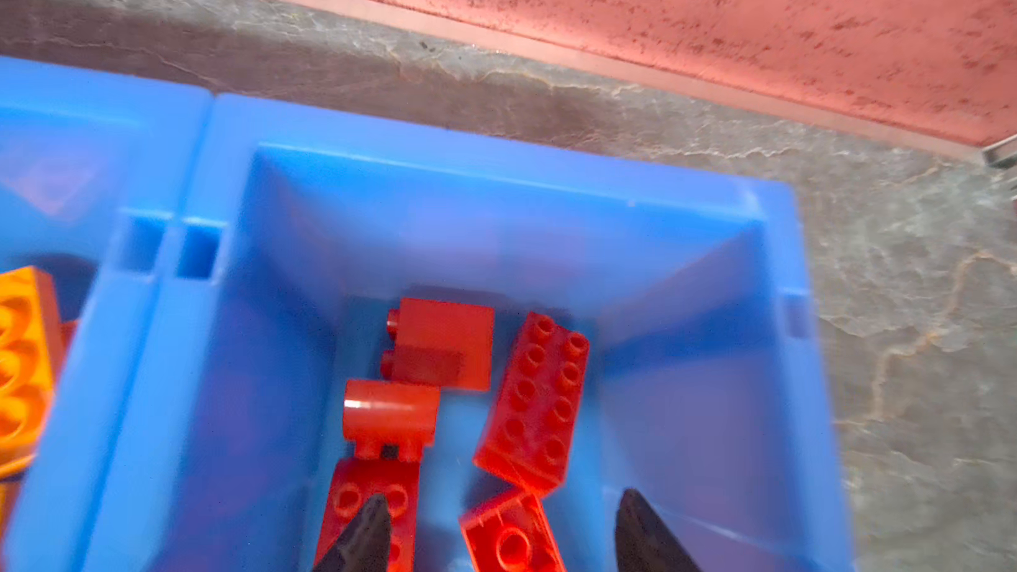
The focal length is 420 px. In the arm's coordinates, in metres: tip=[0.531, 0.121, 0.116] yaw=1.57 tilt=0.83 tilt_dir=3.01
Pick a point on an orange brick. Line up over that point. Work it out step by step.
Orange brick: at (18, 339)
Where the gripper would land: (462, 484)
Error right in the picture ≈ -0.160 m
Error up in the picture ≈ 0.049 m
Picture right, in the arm's axes = (cos(yaw), sin(yaw)) = (cos(1.57), sin(1.57)) = (0.001, 1.000)
Picture up, in the arm's axes = (-sin(yaw), cos(yaw)) = (-1.000, 0.001)
Move = error right × picture right + error up × picture up = -0.160 × (0.001, 1.000) + 0.049 × (-1.000, 0.001) = (-0.049, -0.160) m
New position = tip + move = (0.531, 0.121) + (-0.049, -0.160) = (0.482, -0.039) m
Distance to move = √((-0.049)² + (-0.160)²) = 0.167 m
Lined up before the move (within 0.02 m)? 0.167 ≥ 0.02, so no
